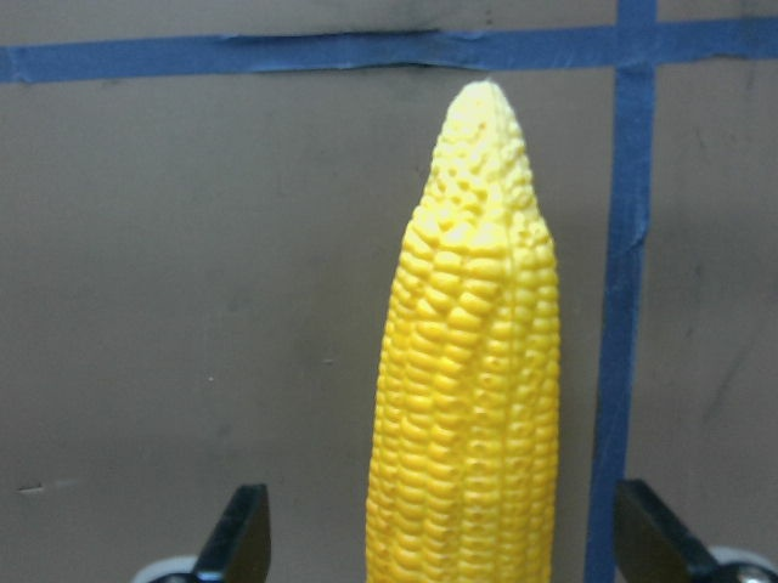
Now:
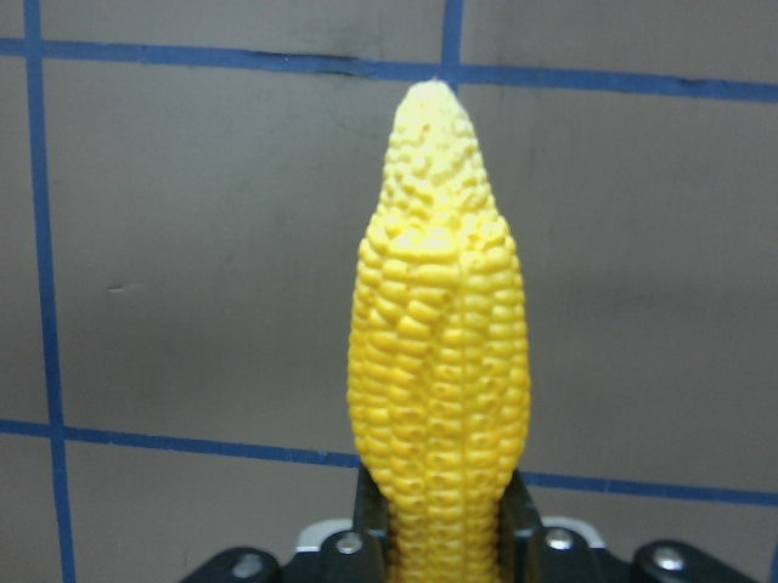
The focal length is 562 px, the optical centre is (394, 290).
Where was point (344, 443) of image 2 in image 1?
out of view
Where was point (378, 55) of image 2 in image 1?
[483, 20]
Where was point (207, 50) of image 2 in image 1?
[140, 45]
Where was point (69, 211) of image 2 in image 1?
out of view
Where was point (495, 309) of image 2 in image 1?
moved
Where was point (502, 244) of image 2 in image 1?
moved
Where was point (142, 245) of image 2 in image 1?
[66, 411]
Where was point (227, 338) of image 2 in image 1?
hidden
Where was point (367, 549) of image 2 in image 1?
on the gripper
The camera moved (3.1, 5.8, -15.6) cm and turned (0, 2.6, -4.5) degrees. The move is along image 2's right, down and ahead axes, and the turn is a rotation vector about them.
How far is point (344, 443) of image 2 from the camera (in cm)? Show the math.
Match in image 1: out of view, so can't triangulate
Depth ≈ 35.6 cm
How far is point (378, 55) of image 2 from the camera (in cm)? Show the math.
Match in image 1: (483, 20)
Lens distortion: small
Without the rotation = (483, 20) rotated by (0, -2.6, 4.5) degrees = (478, 29)
Disparity in x = 478 - 378 = 100 px
Pixels from centre = 478 - 394 = 84 px
Depth = (focal length · move right - pixels from centre · move ahead) / disparity = (562 · 3.1 - 84 · (-15.6)) / 100 = (1742.2 - (-1310.4)) / 100 = 3052.6 / 100 = 30.5 cm
